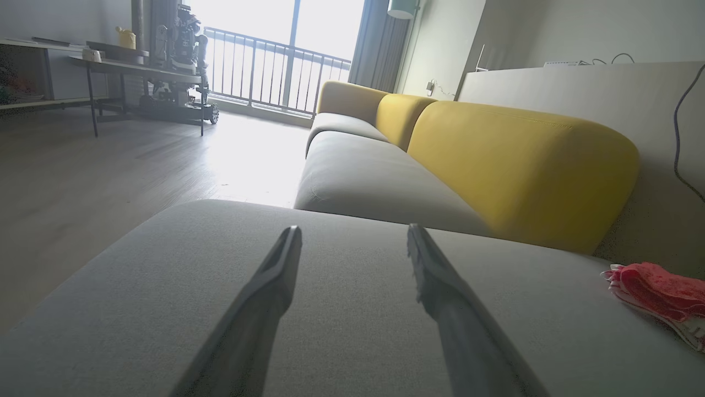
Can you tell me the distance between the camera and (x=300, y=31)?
326.2 cm

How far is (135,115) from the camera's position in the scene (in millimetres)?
2283

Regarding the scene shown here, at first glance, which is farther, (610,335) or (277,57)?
(277,57)

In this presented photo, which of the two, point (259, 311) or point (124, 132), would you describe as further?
point (124, 132)

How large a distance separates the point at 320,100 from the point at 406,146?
50.80 inches

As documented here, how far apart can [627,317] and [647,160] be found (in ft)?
1.86

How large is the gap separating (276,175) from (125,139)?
1.04 m

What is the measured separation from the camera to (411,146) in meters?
1.61

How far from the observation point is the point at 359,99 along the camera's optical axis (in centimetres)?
262.9

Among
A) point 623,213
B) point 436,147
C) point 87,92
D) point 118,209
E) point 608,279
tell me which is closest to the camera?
point 608,279

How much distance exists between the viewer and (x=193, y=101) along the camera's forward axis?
2.50 metres

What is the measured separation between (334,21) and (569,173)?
11.020 ft

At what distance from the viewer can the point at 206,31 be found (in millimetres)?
3135

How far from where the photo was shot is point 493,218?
2.671 feet

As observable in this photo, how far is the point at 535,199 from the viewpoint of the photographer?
720mm

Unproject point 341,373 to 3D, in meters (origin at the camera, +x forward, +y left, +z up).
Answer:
(0.232, 0.008, -0.159)

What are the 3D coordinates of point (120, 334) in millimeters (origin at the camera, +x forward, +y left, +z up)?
(225, 203, -126)
